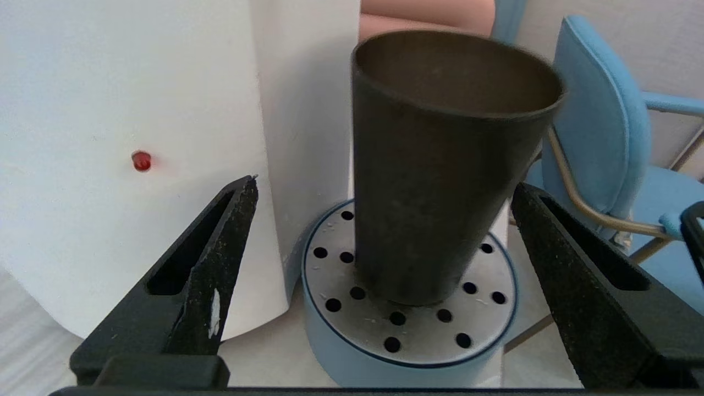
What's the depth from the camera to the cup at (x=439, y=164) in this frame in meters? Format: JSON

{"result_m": 0.125}

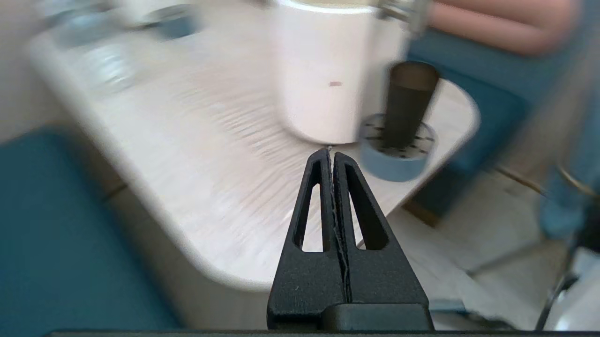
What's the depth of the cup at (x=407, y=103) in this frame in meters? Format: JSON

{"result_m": 0.425}

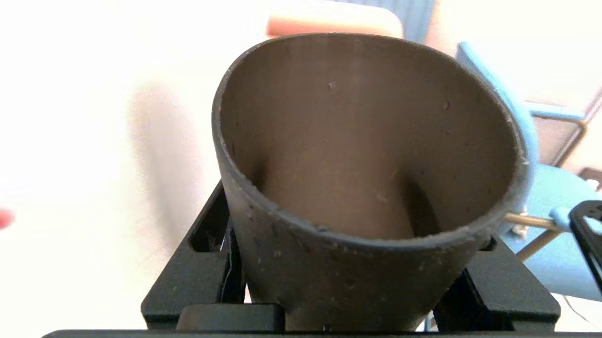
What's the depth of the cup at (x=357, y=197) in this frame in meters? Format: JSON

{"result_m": 0.130}

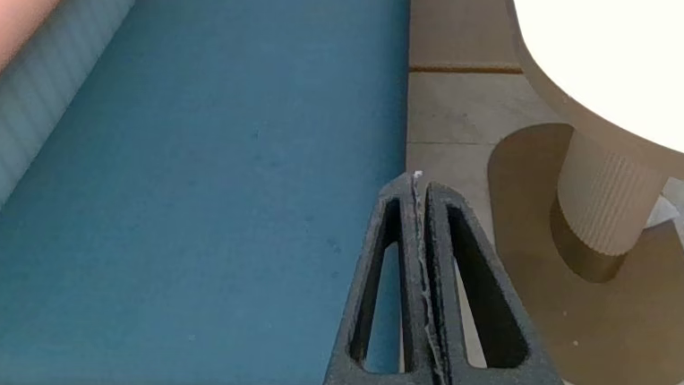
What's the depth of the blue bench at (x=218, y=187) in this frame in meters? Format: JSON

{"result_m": 0.731}

